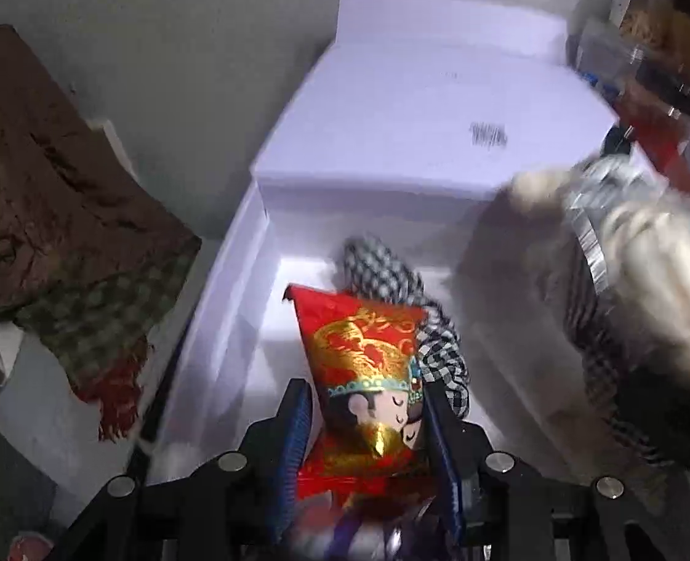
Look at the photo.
Pixel (245, 62) nearer to the lens than pixel (281, 497)?
Answer:
Nope
Give me the depth of pixel (280, 137). I need it in cm.
Answer:
About 18.3 cm
Give me the range from the camera to pixel (170, 141). I need it in cm.
Answer:
About 54.2 cm
